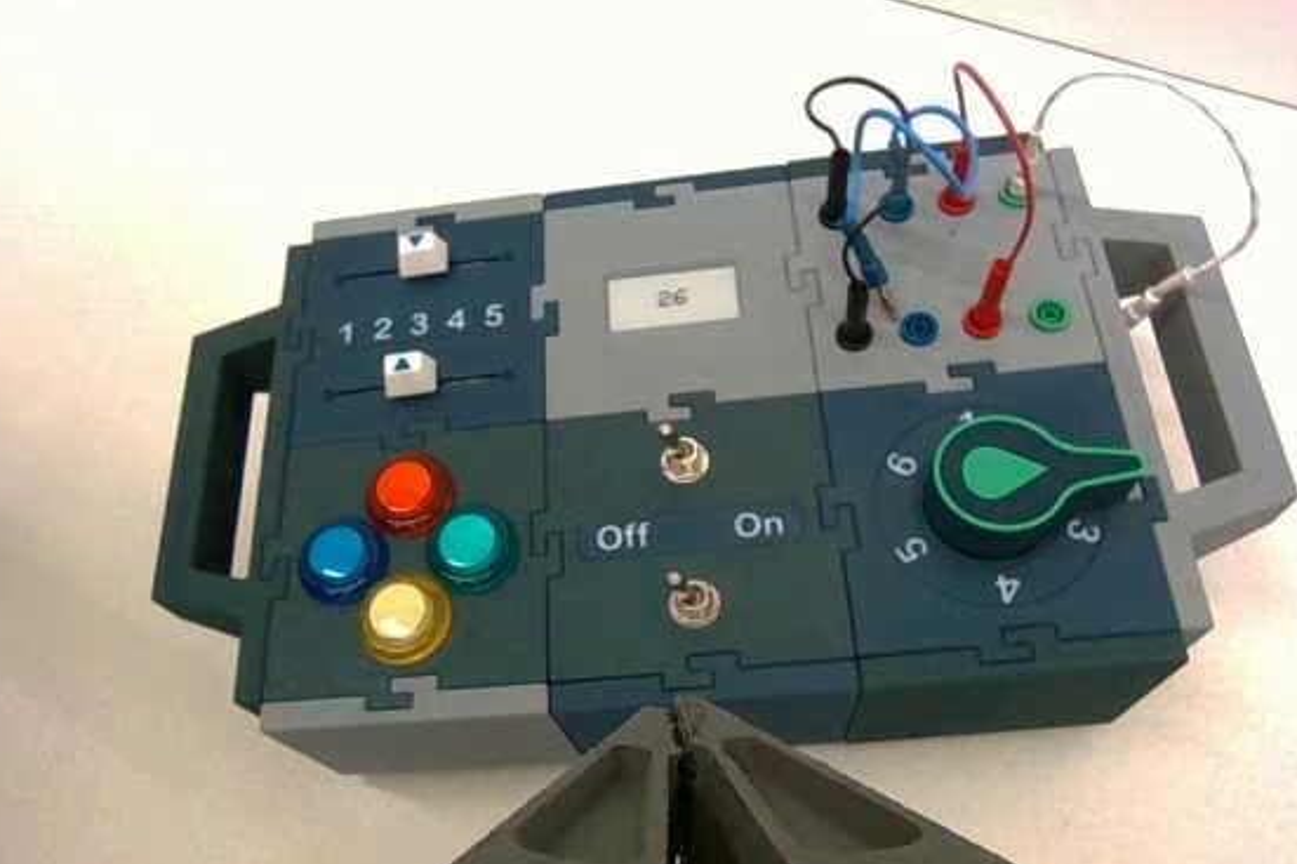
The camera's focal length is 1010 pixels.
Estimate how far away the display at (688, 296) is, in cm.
39.1
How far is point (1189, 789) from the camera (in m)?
0.370
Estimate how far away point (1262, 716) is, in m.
0.376
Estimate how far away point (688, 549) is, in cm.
34.1
